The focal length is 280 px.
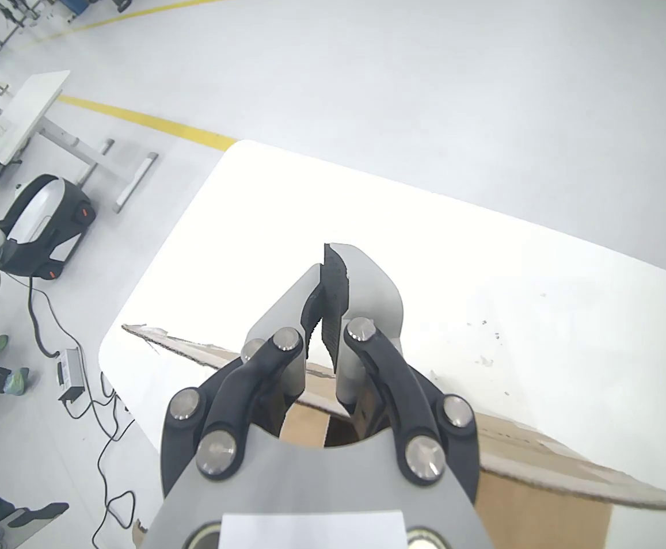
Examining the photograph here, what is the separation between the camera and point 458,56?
1.189m

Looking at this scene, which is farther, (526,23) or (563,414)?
(526,23)

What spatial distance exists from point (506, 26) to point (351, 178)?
1.423 meters

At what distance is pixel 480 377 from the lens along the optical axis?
1.075ft

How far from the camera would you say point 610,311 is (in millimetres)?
298

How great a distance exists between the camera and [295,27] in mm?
1651

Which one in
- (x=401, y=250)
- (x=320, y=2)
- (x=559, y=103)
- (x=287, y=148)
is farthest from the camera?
(x=320, y=2)

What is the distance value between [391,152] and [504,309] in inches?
39.32

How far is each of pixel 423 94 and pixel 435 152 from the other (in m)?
0.329

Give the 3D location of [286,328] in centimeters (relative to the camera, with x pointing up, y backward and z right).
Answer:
(-1.7, -8.9, -1.5)

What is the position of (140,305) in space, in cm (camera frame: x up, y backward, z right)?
(-6.6, -56.2, -40.2)

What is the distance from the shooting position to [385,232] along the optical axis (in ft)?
1.383

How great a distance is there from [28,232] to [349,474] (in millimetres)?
2315

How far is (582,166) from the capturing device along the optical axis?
895 mm

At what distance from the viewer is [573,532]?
14.9 centimetres

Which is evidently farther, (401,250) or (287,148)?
(287,148)

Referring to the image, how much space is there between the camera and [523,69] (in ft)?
3.495

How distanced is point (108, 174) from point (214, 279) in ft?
6.798

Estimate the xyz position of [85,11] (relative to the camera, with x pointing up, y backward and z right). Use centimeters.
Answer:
(422.9, -372.3, -398.8)

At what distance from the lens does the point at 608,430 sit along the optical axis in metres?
0.270

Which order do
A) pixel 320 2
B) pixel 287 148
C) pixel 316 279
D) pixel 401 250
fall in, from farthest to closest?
1. pixel 320 2
2. pixel 287 148
3. pixel 401 250
4. pixel 316 279

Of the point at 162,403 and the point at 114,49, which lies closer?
the point at 162,403

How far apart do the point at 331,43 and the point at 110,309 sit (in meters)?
1.942
